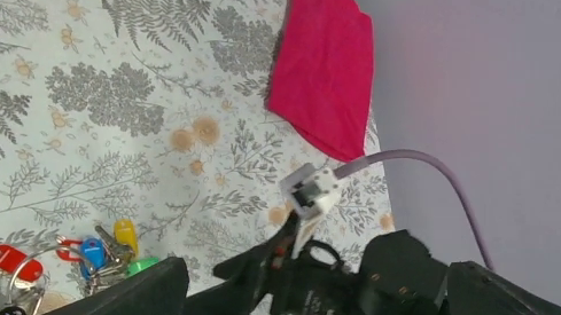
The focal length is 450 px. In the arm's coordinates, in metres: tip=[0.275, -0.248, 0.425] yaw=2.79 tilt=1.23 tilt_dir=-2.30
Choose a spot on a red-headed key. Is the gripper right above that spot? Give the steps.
Red-headed key: pixel (6, 258)
Going straight down, the gripper lands at: (12, 286)
Error right in the picture ≈ -0.009 m
Error up in the picture ≈ 0.027 m
Picture right, in the arm's axes = (cos(yaw), sin(yaw)) = (cos(2.79), sin(2.79)) = (-0.939, 0.344)
Picture up, in the arm's axes = (-sin(yaw), cos(yaw)) = (-0.344, -0.939)
Move = error right · picture right + error up · picture up = -0.009 · (-0.939, 0.344) + 0.027 · (-0.344, -0.939) = (-0.001, -0.028) m
New position = tip + move = (0.275, -0.248) + (-0.001, -0.028) = (0.274, -0.276) m
Distance to move = √((-0.001)² + (-0.028)²) = 0.028 m
Lined up (within 0.02 m)? 0.028 ≥ 0.02, so no
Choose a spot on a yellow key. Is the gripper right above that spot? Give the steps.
Yellow key: pixel (125, 235)
Going straight down, the gripper lands at: (12, 286)
Error right in the picture ≈ 0.102 m
Error up in the picture ≈ 0.060 m
Picture right, in the arm's axes = (cos(yaw), sin(yaw)) = (cos(2.79), sin(2.79)) = (-0.939, 0.344)
Picture up, in the arm's axes = (-sin(yaw), cos(yaw)) = (-0.344, -0.939)
Move = error right · picture right + error up · picture up = 0.102 · (-0.939, 0.344) + 0.060 · (-0.344, -0.939) = (-0.116, -0.021) m
New position = tip + move = (0.275, -0.248) + (-0.116, -0.021) = (0.159, -0.269) m
Distance to move = √((-0.116)² + (-0.021)²) = 0.118 m
Lined up (within 0.02 m)? 0.118 ≥ 0.02, so no
